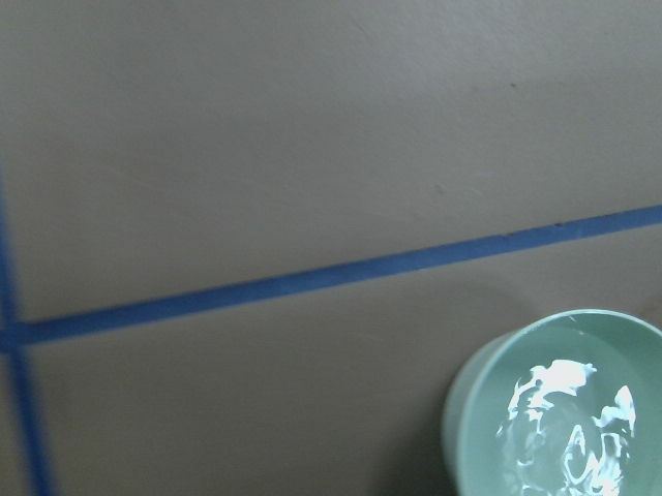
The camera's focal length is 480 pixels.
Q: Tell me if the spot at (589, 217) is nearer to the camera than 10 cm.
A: Nope
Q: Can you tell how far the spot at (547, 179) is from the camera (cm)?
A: 24.7 cm
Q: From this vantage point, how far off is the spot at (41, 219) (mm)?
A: 208 mm
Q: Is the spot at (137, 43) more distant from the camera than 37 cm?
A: Nope
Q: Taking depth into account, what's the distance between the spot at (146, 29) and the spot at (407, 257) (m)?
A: 0.162 m
